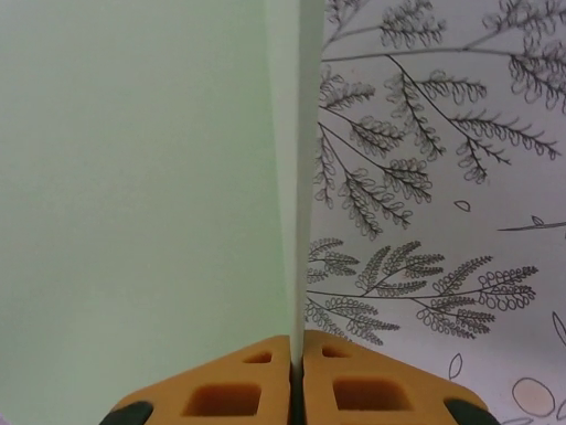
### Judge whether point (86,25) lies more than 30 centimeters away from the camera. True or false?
false

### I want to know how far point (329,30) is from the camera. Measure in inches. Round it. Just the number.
5

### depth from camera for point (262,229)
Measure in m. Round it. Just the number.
0.12

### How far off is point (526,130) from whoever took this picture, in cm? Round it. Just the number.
10

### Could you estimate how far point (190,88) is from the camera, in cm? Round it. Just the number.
11

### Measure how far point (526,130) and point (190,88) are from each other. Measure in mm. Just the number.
84

